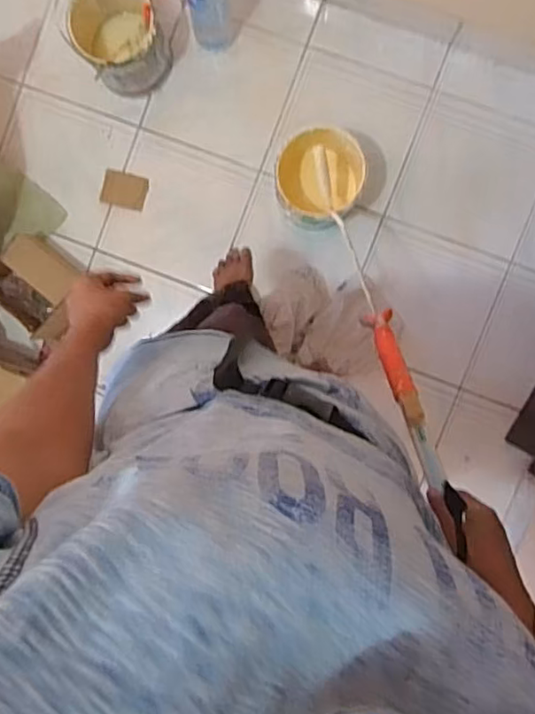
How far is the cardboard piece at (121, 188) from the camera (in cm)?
143.6
